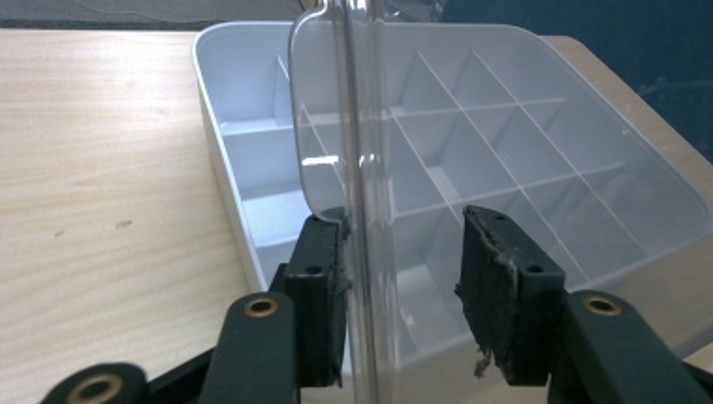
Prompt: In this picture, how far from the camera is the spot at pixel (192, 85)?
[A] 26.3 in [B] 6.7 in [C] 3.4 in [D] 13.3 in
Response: [D]

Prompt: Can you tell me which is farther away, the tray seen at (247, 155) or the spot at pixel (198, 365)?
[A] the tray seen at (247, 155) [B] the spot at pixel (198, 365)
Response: [A]

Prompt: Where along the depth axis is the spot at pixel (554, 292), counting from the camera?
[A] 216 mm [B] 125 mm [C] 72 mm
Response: [C]

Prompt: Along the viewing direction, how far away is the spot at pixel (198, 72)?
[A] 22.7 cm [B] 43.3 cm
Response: [A]

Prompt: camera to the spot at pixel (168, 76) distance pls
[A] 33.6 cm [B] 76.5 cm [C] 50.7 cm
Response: [A]

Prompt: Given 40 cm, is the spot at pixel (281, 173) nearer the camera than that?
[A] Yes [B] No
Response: [A]

